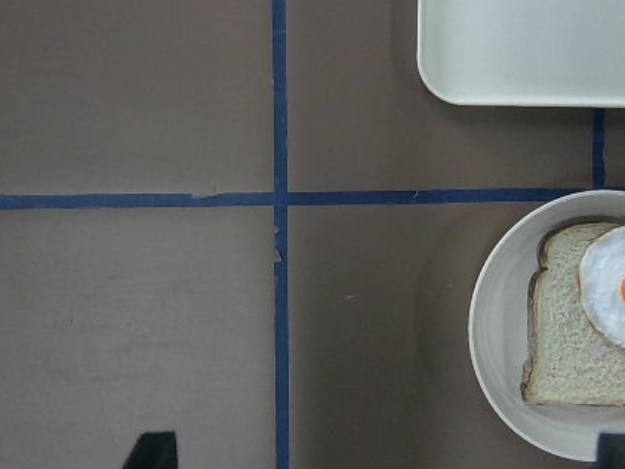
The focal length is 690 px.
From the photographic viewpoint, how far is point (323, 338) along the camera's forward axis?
516 mm

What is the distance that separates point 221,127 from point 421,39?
0.159 m

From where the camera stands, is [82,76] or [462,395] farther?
[462,395]

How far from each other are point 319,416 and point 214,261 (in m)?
0.141

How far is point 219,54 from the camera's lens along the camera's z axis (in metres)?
0.495

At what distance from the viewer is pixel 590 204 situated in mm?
498

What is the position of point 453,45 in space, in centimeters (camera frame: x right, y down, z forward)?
(10.4, -14.0, 50.0)

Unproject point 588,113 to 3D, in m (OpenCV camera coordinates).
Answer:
(0.209, -0.092, 0.511)

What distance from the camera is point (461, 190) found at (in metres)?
0.511

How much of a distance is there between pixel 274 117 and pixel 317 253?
0.105 metres

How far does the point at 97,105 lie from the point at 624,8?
397 mm

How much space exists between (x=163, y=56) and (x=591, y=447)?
426mm

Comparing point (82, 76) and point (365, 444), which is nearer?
point (82, 76)

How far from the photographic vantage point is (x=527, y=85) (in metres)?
0.505

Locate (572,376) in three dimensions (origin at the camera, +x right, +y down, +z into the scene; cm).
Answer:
(19.0, 10.4, 50.4)

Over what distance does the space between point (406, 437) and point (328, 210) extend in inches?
7.15

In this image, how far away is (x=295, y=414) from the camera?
0.520 metres

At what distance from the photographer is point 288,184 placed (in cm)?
50.5

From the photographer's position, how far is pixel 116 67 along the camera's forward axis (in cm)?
49.2

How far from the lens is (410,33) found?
50.0 centimetres
